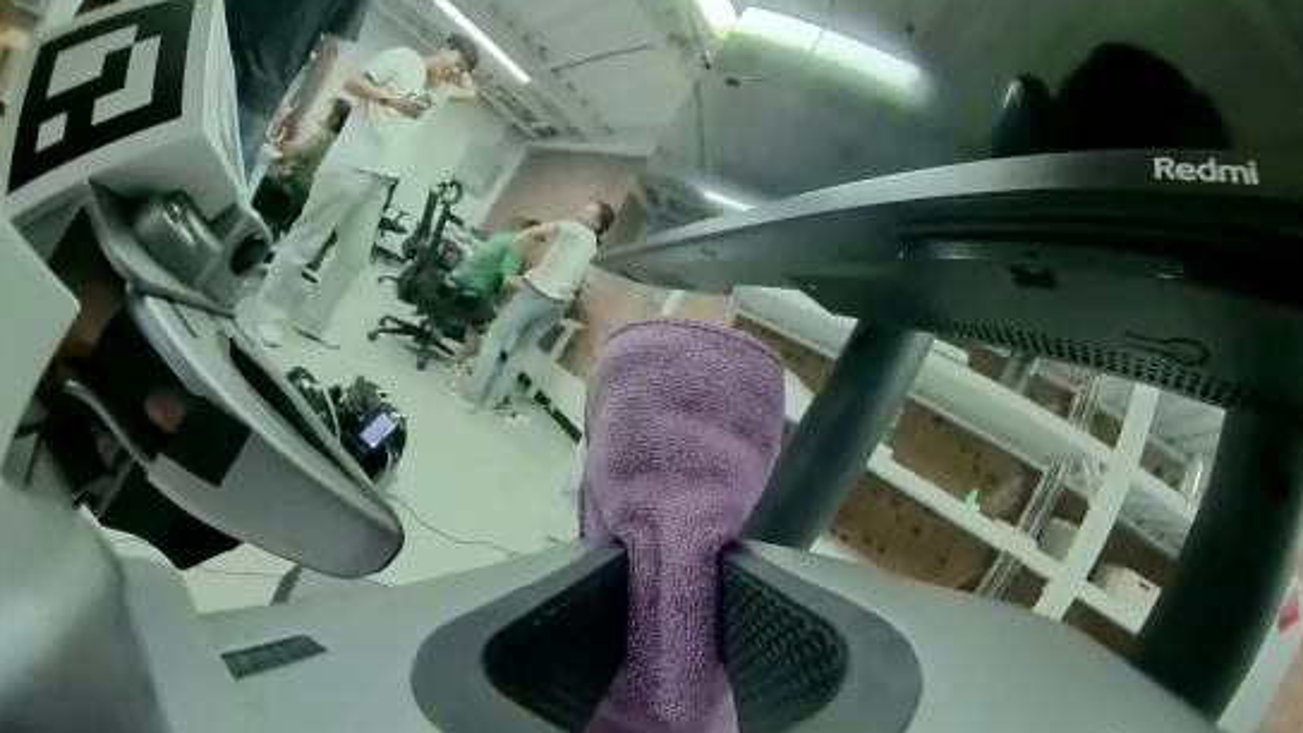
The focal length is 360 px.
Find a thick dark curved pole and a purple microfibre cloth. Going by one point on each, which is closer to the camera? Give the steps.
Thick dark curved pole: pixel (858, 406), depth: about 20.2 cm
Purple microfibre cloth: pixel (688, 401), depth: about 10.6 cm
Depths: 10.6 < 20.2
Closer: purple microfibre cloth
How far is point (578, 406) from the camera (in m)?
2.84
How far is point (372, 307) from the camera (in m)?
2.41
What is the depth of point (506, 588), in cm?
6.7
